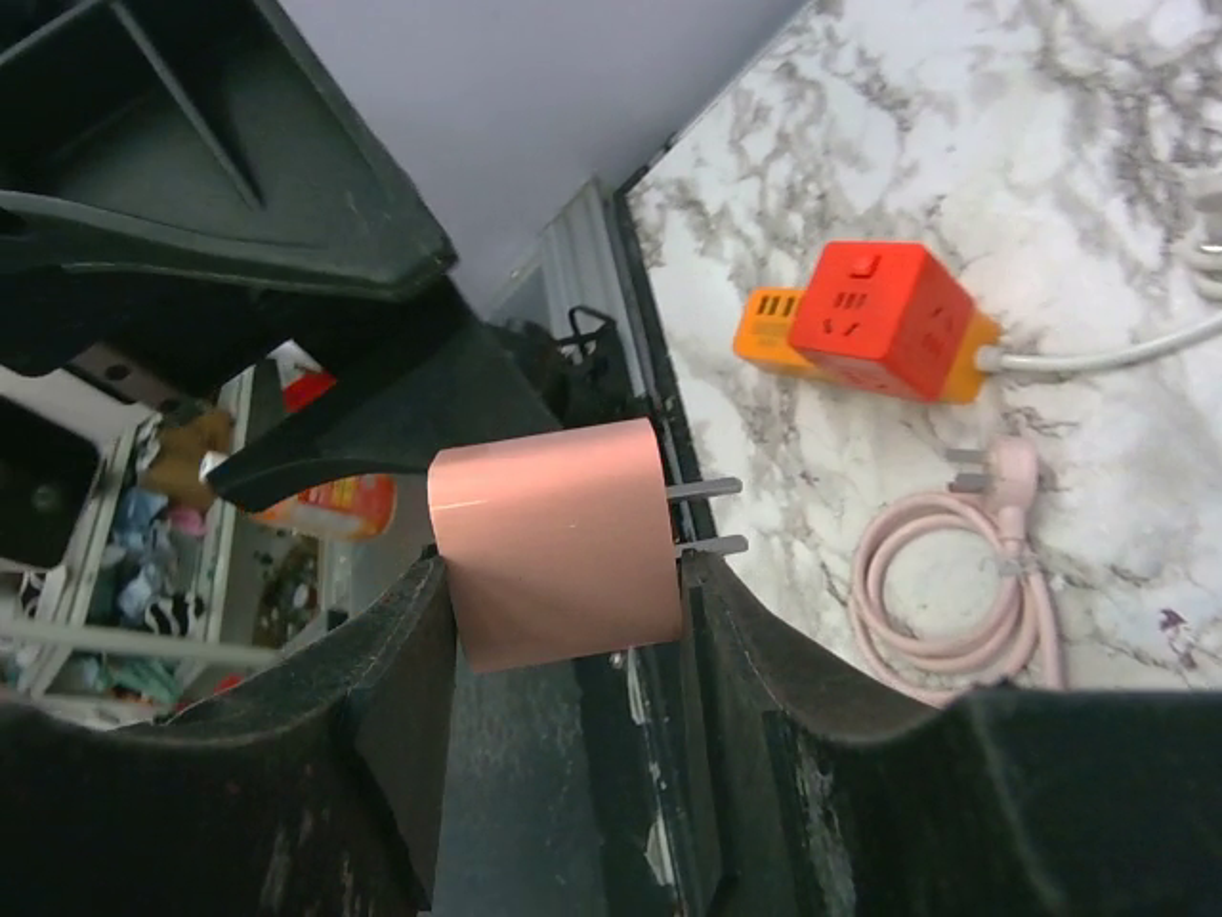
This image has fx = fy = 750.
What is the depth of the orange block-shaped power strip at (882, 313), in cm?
36.8
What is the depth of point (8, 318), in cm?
16.5
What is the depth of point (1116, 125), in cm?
38.2
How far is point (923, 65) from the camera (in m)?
0.49
